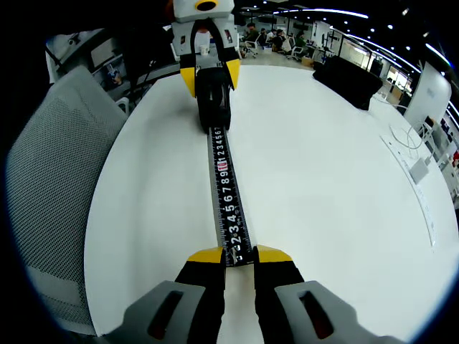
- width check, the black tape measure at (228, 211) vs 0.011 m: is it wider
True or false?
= True
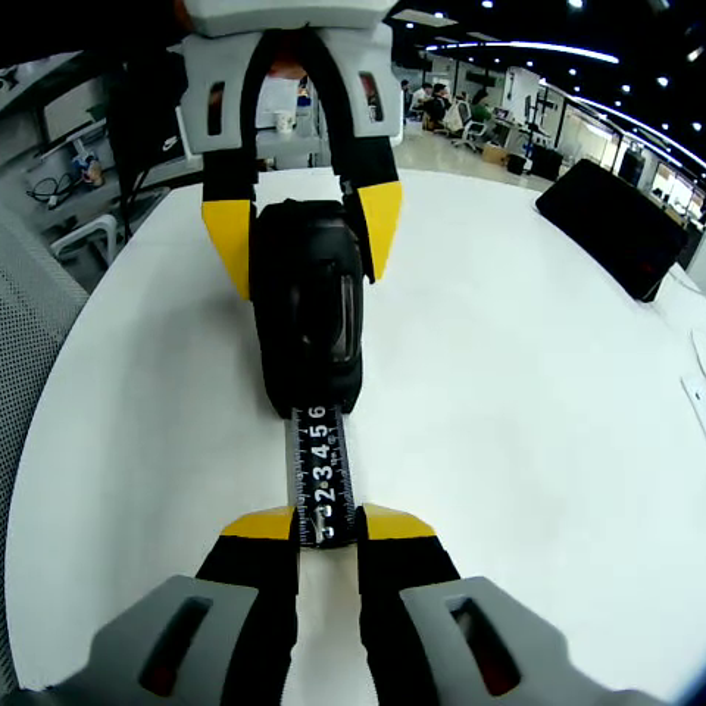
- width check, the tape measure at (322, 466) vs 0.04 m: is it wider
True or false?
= False
